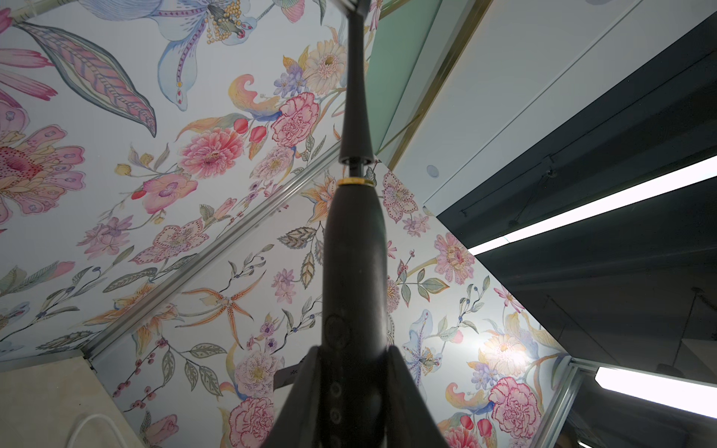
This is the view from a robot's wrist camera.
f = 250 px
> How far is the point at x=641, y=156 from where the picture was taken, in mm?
2037 millimeters
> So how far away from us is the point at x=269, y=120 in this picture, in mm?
548 millimeters
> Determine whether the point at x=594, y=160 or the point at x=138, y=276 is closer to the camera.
the point at x=138, y=276
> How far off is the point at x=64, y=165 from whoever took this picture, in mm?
310 millimeters
